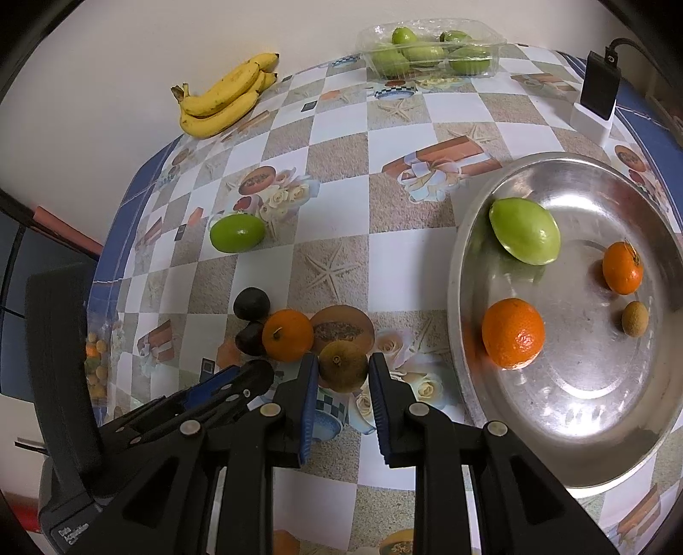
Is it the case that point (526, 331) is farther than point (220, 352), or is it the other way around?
point (220, 352)

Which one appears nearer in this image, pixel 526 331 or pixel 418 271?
pixel 526 331

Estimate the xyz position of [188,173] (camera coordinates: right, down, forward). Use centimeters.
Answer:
(-25.7, -20.4, 35.5)

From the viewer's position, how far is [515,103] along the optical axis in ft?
0.59

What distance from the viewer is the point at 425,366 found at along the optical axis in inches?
6.18

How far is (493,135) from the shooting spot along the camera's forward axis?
0.599 ft

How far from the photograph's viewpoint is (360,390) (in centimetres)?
16.6

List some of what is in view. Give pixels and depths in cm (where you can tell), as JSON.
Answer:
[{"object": "black charger", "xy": [600, 92]}, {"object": "green fruit", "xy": [524, 231], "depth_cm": 12.4}, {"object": "steel plate", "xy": [598, 427]}, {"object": "round brown-yellow fruit", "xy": [342, 372], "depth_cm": 12.2}, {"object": "small brown fruit", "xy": [635, 318]}]

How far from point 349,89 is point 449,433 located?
1.234 ft

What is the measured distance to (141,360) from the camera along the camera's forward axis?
0.885 feet

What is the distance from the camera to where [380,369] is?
0.10m

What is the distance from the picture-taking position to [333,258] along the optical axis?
205 millimetres

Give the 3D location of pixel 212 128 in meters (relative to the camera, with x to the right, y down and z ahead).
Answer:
(-0.226, -0.292, 0.354)

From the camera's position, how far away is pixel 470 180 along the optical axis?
18.0 centimetres

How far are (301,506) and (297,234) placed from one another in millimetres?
229

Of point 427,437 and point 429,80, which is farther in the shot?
point 429,80

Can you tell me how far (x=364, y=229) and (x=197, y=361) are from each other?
20.2cm

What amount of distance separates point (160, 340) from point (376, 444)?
10.66 inches
